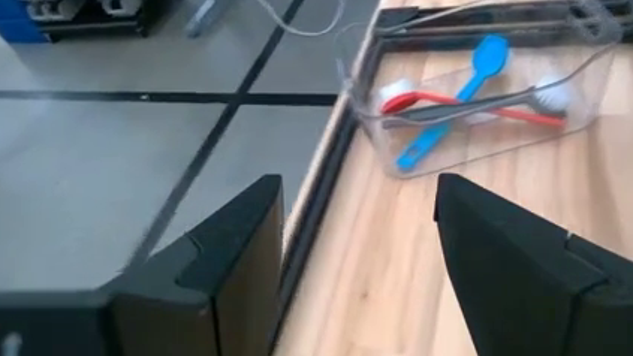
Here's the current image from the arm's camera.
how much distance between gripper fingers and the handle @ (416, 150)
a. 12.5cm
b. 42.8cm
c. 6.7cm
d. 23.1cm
b.
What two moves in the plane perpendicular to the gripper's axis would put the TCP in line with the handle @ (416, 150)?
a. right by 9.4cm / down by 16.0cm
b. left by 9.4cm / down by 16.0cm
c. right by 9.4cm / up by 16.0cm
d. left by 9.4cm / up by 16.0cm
a.
